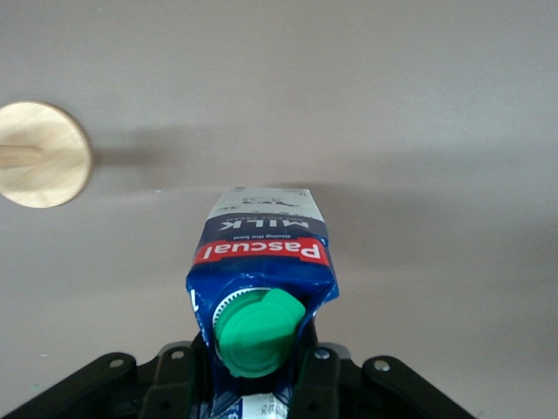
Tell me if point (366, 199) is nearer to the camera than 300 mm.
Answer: no
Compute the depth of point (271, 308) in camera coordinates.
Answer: ~5 in
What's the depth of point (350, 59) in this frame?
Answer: ~16 in
